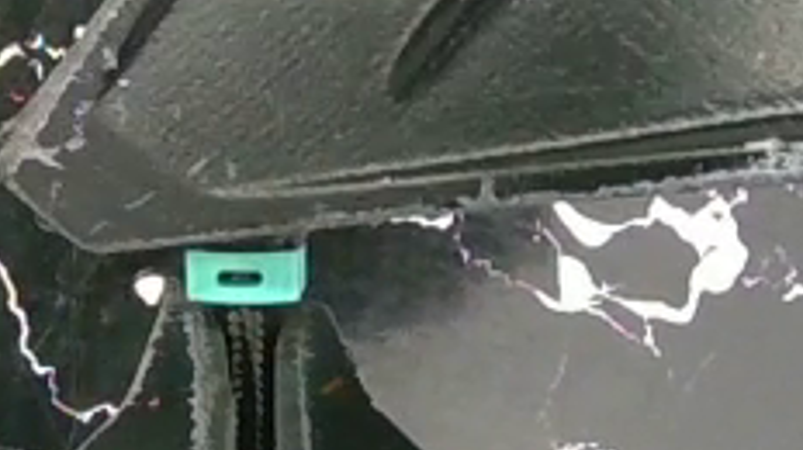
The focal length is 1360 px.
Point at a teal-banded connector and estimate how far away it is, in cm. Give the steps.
Position in the image: (216, 278)
Opposite edges: (185, 280), (306, 276)
Apparent size = sqrt((306 - 185)**2 + (280 - 276)**2) = 121 px
Actual size ~ 1.2 cm
Distance from the camera = focal length * actual size / apparent size = 1360 * 1.2 / 121 = 13.5 cm
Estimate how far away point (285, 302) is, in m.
0.141
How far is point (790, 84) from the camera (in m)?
0.104
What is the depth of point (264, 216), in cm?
11.6
